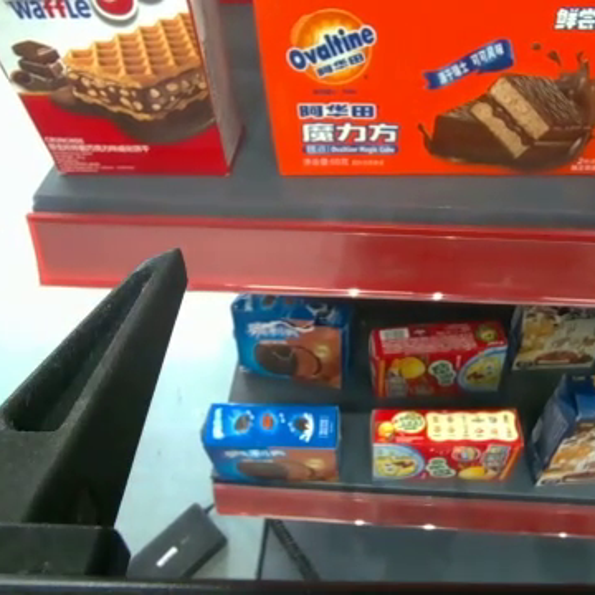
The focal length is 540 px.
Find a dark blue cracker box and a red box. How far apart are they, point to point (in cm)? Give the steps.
Dark blue cracker box: at (270, 440), depth ~ 51.9 cm
Red box: at (435, 445), depth ~ 51.9 cm
Offset in the image plane ~ 15.9 cm
Depth offset = 51.9 - 51.9 = 0.0 cm
Straight-line distance = sqrt(offset in the image plane**2 + depth offset**2) = sqrt(15.9**2 + 0.0**2) = 15.9 cm
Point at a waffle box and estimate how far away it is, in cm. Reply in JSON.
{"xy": [114, 63], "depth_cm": 23.6}
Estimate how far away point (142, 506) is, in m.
1.077
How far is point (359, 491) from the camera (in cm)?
55.3
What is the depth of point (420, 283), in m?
0.275
